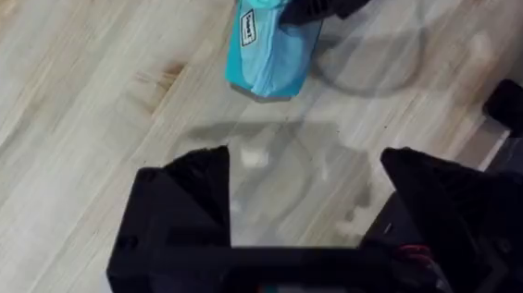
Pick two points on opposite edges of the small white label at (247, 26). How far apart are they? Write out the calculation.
Real size ≈ 2.8 cm
Edge pixels: (246, 12), (249, 44)
Size in the image = √((249 - 246)² + (44 - 12)²) = 32 px
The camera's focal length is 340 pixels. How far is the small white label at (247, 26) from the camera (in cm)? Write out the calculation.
Distance from the camera = focal length × real size / size in the image = 340 × 2.8 / 32 = 29.7 cm
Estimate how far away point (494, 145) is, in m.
0.387
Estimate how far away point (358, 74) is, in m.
0.400
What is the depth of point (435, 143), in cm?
39.0
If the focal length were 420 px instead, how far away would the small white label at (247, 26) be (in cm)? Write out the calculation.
Distance from the camera = focal length × real size / size in the image = 420 × 2.8 / 32 = 36.8 cm
